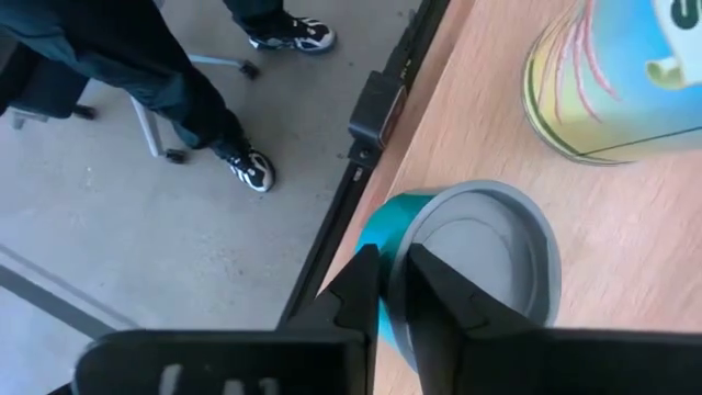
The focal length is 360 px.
Input: Would lining up on the teal can located at (482, 247) mean heading right? (Y/N)
Output: Y
Input: How far does the arm still need to advance before the fingertips are even with the teal can located at (482, 247), in m?
Output: 0.012m
